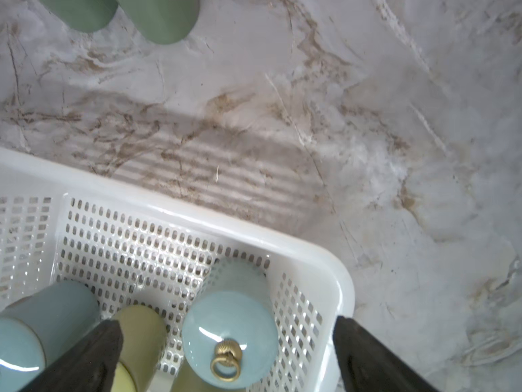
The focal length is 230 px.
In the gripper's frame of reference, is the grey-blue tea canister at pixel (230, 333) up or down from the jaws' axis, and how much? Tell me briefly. 0.077 metres down relative to the gripper axis.
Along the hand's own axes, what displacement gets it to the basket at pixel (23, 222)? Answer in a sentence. Go 0.226 metres to the left, 0.042 metres down and 0.147 metres forward.
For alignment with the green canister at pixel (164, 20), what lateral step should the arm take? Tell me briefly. Maybe 0.065 metres to the left.
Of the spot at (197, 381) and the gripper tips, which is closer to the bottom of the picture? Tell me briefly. The spot at (197, 381) is closer to the bottom edge than the gripper tips.
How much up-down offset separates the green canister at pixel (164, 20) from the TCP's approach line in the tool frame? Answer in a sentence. Moving 0.137 metres up aligns it.
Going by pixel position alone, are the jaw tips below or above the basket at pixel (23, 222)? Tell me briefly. In the photo, the jaw tips are below the basket at pixel (23, 222).
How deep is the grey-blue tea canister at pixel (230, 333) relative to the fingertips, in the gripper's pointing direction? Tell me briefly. 0.053 metres.
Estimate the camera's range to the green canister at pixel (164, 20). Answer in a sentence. I'd say 0.224 metres.
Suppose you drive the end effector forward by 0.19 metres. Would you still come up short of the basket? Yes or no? no
